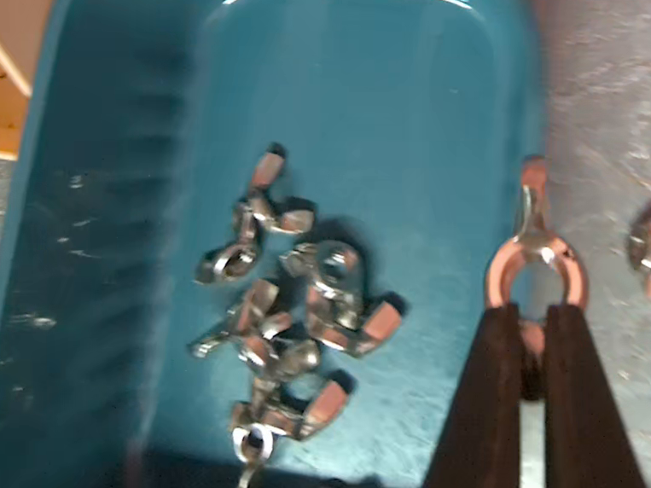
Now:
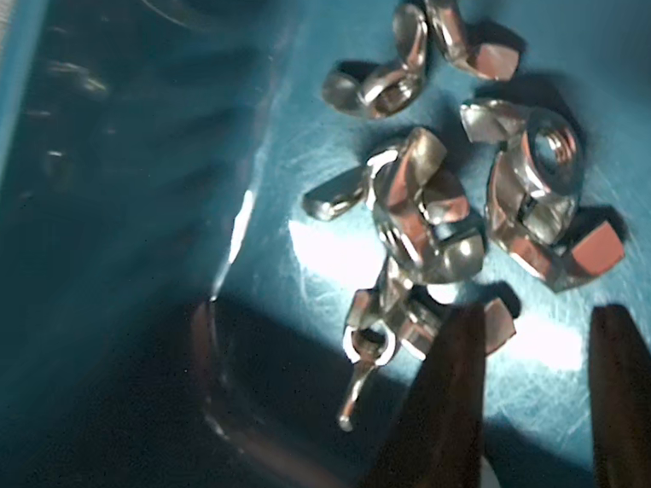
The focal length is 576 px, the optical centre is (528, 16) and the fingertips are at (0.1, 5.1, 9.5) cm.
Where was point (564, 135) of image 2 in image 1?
[345, 253]
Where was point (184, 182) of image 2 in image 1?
[109, 363]
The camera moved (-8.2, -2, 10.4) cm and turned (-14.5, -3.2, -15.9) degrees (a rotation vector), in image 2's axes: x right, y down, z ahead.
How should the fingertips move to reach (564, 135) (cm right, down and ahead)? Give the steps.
In image 1: (345, 253)
Lens distortion: small
With the camera's turn undone = (345, 253) rotated by (14.5, 3.2, 15.9) degrees = (355, 45)
Disparity in x = 355 - 564 = -209 px
Pixels from centre = 355 - 528 = -173 px
Depth = (focal length * move right - pixels from centre * move ahead) / disparity = (576 * (-8.2) - (-173) * 10.4) / (-209) = (-4723.2 - (-1799.2)) / (-209) = -2924 / (-209) = 14.0 cm
Right of the camera ~ 0.9 cm
Down from the camera ~ 2.7 cm
Offset = (right, down, depth) - fingertips = (0.9, 2.7, 14.0) - (0.1, 5.1, 9.5) = (0.8, -2.4, 4.5) cm
Between the fingers? no
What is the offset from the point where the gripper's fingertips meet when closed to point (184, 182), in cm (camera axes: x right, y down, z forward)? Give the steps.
In image 1: (109, 363)
Lens distortion: small, but non-square pixels can throw off triangulation
Depth by eye ~ 13.9 cm
Right of the camera ~ -8.3 cm
Down from the camera ~ 3.7 cm
Offset = (right, down, depth) - fingertips = (-8.3, 3.7, 13.9) - (0.1, 5.1, 9.5) = (-8.4, -1.4, 4.4) cm
Between the fingers? no
